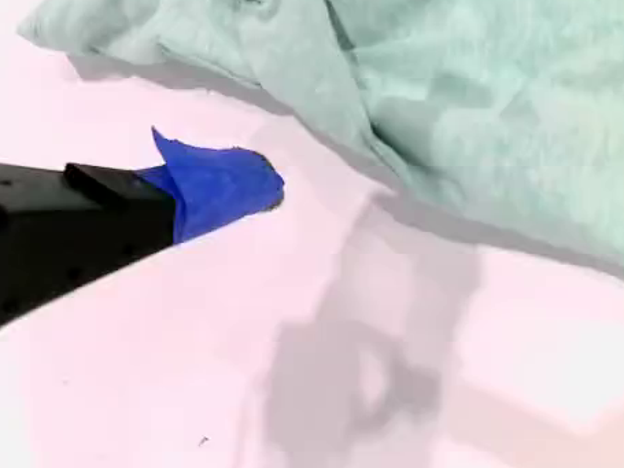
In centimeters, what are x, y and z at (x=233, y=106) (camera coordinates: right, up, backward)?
(-2.8, 4.5, -19.1)

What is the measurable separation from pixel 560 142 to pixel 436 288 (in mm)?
47

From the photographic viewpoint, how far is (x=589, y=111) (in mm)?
118

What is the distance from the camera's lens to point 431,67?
133 millimetres

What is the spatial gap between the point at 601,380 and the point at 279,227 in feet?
0.323

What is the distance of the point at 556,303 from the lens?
0.415 feet

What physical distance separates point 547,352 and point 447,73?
7.0 cm

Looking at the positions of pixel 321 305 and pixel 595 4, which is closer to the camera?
pixel 595 4

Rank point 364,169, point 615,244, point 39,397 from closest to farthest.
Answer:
point 615,244, point 364,169, point 39,397

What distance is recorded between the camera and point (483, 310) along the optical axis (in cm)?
13.6

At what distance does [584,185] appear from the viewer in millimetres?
117

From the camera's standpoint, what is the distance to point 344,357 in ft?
0.517

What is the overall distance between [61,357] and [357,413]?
15.4cm

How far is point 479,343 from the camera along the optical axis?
0.136m

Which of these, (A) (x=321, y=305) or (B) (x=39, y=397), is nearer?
(A) (x=321, y=305)

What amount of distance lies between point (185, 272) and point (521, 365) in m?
0.120

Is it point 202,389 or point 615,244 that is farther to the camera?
point 202,389

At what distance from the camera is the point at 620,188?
115 mm

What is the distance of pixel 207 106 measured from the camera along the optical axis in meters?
0.198

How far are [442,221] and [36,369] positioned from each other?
8.17 inches

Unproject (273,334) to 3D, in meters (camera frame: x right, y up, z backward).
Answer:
(-0.012, -0.032, -0.173)

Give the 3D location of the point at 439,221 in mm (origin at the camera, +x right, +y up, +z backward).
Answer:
(34, 3, -144)

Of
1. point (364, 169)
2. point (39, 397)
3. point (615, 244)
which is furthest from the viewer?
point (39, 397)
